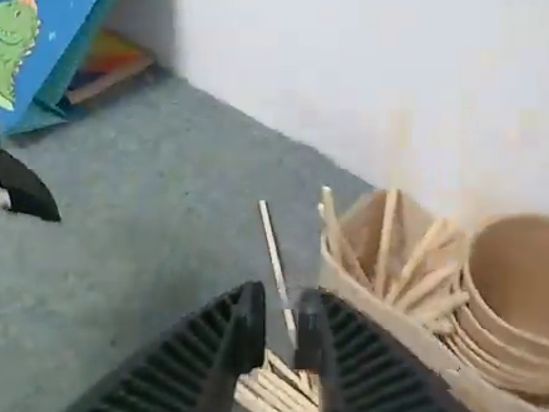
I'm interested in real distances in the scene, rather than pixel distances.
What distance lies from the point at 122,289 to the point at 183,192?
116mm

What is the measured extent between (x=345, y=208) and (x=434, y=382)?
1.475ft

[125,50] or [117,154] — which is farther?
[125,50]

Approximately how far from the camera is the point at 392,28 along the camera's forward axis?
46.3cm

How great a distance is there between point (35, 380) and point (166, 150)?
249mm

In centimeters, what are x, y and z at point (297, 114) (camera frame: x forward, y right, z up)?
(58.9, 2.4, 9.6)

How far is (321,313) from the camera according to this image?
0.388 ft

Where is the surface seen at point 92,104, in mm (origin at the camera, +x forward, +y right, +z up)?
(621, -196, 110)

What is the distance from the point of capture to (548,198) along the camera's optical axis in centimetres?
46.5

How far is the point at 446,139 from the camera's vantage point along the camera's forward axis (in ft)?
1.616

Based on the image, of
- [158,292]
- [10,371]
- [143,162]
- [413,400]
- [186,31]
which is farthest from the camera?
[186,31]

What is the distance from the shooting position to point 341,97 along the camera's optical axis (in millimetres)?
539

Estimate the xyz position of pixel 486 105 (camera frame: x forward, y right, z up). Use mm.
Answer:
(451, 174, 82)

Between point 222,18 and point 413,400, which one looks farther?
point 222,18

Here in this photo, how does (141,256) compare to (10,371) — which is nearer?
(10,371)

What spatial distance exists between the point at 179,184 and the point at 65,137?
13.4cm

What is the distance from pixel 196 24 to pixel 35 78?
169 millimetres

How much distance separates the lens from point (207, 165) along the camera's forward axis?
1.869 ft

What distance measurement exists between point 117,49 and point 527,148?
18.43 inches

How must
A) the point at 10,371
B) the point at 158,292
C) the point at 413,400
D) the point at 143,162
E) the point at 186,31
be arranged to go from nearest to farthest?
the point at 413,400, the point at 10,371, the point at 158,292, the point at 143,162, the point at 186,31

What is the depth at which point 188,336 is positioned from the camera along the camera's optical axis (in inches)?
4.24

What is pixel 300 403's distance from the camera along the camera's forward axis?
406 mm

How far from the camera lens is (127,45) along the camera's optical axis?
67.8cm
